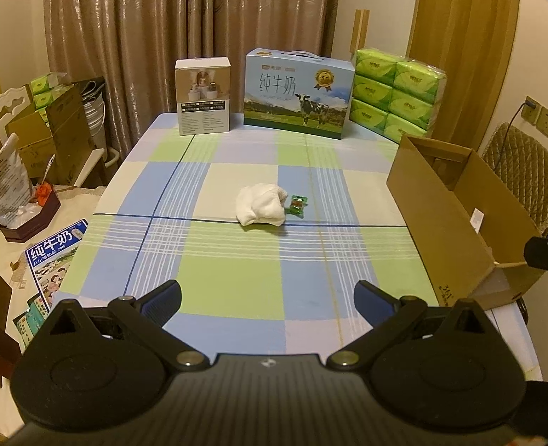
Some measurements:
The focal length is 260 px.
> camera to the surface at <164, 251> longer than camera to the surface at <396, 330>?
Yes.
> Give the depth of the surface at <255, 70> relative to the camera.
59.2 cm.
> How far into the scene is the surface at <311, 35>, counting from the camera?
123.7 cm.
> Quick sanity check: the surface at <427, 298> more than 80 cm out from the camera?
No.
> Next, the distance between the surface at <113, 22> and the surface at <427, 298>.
181.8 cm.
